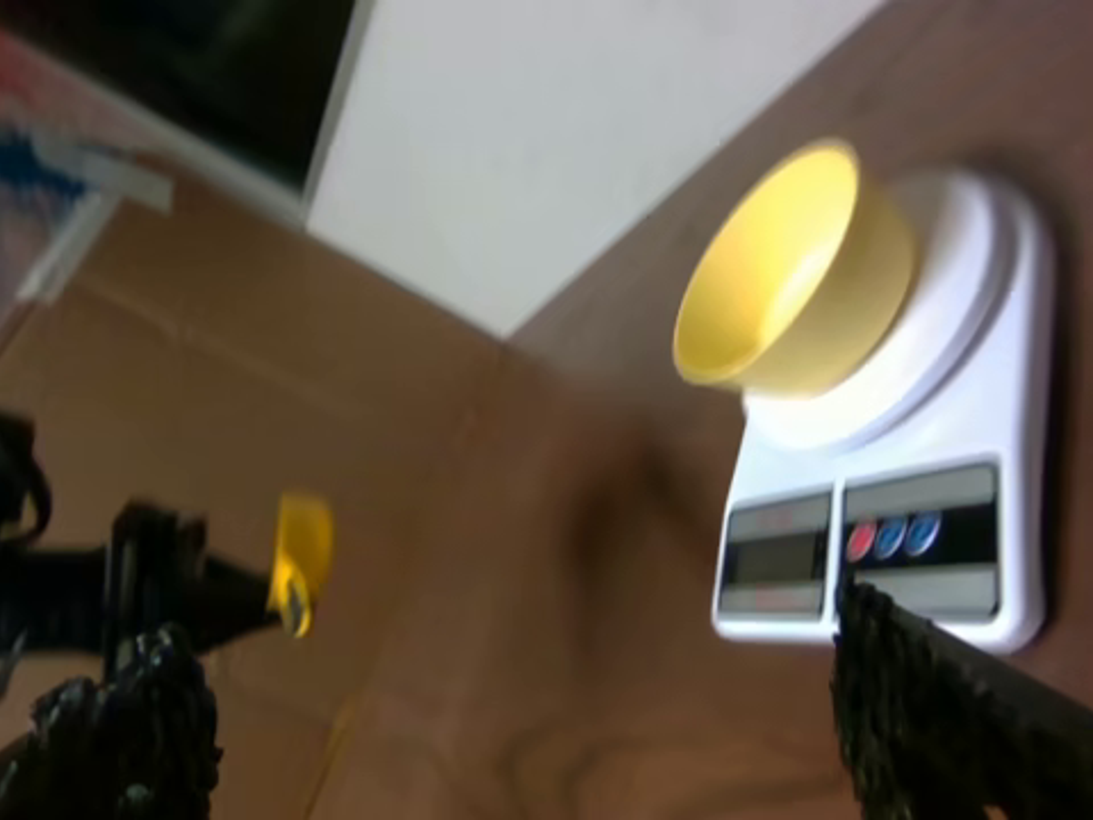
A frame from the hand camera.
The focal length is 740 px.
Is the pale-yellow bowl at (827, 276) wider than what fits between fingers that open to 20 centimetres? True or false?
Answer: False
In the image, is the white scale at (889, 474) down or up with respect to the pale-yellow bowl at (827, 276)?
Answer: Down
If the camera stays put, does the white scale at (889, 474) need to go right or left to end up horizontally centred?
Answer: Left
Would moving the pale-yellow bowl at (827, 276) left or right bring it to the horizontal centre of the image?
Answer: Left
